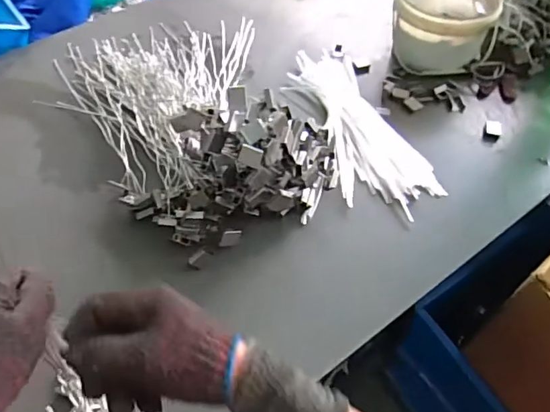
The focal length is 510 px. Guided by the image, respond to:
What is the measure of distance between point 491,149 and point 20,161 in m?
0.92

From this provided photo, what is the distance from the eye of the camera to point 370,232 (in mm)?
881

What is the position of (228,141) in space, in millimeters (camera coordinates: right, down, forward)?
(-70, -95, 765)

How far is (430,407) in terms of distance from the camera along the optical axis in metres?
1.27

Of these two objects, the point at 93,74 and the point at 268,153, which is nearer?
the point at 268,153

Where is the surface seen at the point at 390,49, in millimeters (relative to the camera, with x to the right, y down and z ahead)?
(268, -365, 1221)

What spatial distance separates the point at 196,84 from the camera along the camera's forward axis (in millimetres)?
1025

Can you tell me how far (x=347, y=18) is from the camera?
1302mm

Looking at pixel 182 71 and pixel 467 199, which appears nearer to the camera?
pixel 467 199

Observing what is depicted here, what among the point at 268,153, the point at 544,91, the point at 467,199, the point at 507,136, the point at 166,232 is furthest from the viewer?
the point at 544,91

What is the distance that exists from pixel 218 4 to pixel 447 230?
85.5 cm

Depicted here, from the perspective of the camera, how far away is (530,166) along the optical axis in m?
1.07

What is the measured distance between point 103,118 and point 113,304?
72.3cm

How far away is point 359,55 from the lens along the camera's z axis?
122.9 centimetres

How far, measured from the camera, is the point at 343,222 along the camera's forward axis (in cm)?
89.1

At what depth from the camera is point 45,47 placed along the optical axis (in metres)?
1.24

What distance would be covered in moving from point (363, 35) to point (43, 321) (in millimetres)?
1075

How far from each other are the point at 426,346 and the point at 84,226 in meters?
0.83

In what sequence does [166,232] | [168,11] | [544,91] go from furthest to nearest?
[168,11] → [544,91] → [166,232]

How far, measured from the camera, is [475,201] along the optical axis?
95.0cm

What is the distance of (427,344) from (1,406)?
3.400 ft

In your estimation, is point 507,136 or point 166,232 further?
point 507,136

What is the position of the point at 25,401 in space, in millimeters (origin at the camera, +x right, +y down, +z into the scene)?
(-320, 250, 640)
